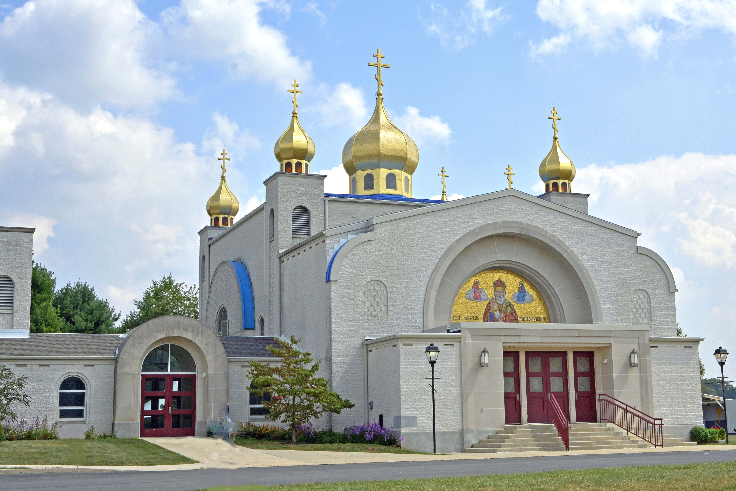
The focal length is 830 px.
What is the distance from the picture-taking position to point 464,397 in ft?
84.3

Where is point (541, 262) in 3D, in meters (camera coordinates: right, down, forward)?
(6.55, 0.65, 31.14)

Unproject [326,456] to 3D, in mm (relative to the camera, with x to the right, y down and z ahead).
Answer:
(-1076, 5471, 21406)

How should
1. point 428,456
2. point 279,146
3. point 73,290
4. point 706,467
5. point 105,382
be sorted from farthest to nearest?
1. point 73,290
2. point 279,146
3. point 105,382
4. point 428,456
5. point 706,467

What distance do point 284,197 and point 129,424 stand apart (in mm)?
10863

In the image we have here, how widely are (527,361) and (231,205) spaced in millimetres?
21402

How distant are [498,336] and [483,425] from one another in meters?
2.84

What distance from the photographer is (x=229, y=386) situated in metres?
28.2

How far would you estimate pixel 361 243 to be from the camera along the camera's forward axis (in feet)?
92.3

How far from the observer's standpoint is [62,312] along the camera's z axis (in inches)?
2226

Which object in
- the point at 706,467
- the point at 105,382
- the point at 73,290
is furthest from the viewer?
the point at 73,290

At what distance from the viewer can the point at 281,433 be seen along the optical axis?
89.1 ft

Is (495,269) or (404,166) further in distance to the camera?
(404,166)

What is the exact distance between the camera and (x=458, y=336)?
85.1 feet

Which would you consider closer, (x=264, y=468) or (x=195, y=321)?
(x=264, y=468)

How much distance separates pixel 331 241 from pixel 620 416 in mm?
11306

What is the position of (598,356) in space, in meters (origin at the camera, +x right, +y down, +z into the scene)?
(7.93, 3.83, 28.38)

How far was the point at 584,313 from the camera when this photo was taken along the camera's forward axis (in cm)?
3098

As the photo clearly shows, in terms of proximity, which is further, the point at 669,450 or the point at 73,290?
the point at 73,290

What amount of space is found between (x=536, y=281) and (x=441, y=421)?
8225 mm

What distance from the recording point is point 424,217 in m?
29.3

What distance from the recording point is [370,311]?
92.5ft

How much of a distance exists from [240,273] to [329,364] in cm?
1016
